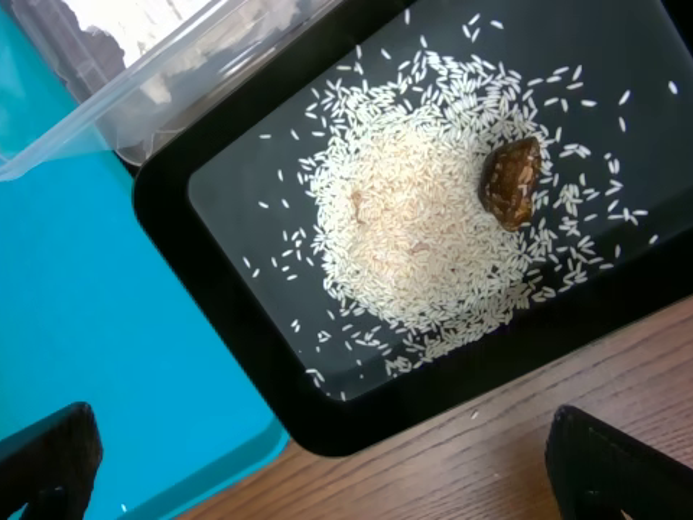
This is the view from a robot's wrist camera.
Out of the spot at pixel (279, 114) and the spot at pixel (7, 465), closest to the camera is the spot at pixel (7, 465).
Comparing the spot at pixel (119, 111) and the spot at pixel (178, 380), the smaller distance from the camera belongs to the spot at pixel (119, 111).
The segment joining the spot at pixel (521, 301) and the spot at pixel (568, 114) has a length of 10 centimeters.
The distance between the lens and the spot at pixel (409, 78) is 24 centimeters.
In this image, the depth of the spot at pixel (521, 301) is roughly 26 centimeters.
